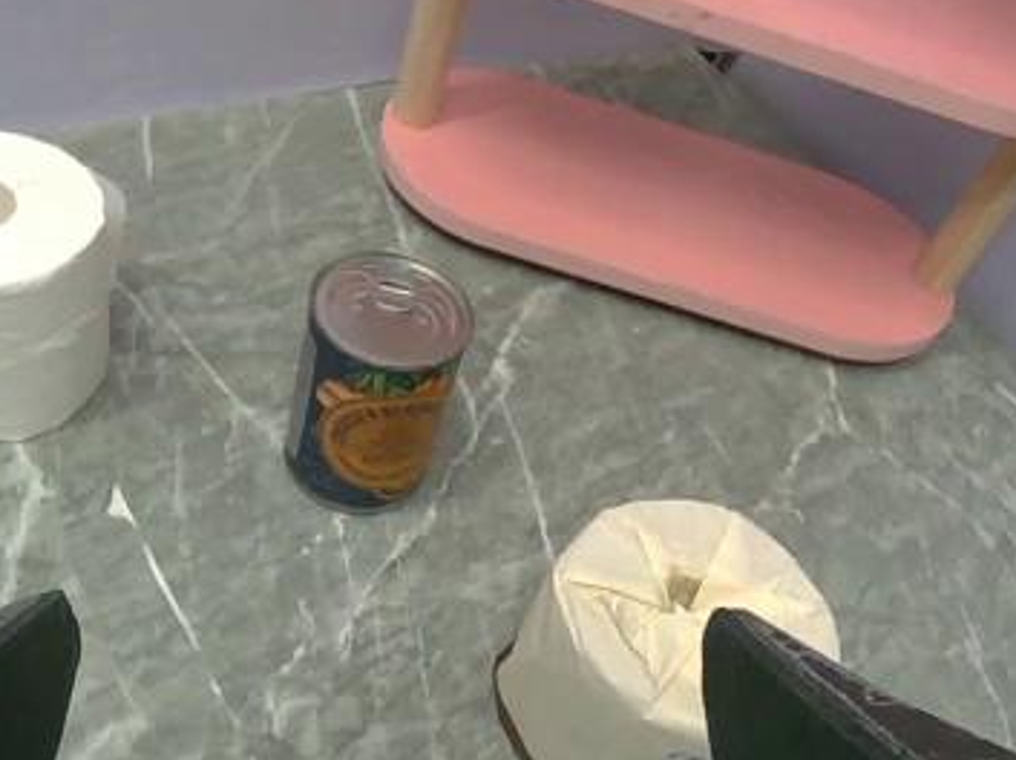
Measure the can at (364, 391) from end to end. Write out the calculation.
Real span ≈ 12.3 cm
Endpoints: (328, 502), (408, 259)
Span in pixels = √((408 - 328)² + (502 - 259)²) = 256 px
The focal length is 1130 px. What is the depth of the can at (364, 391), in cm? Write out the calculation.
Depth = focal length × real span / span in pixels = 1130 × 12.3 / 256 = 54.3 cm
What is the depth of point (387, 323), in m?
0.497
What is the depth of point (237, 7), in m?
0.708
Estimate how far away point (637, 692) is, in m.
0.403
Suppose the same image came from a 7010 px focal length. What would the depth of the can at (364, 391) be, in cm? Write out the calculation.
Depth = focal length × real span / span in pixels = 7010 × 12.3 / 256 = 336.8 cm
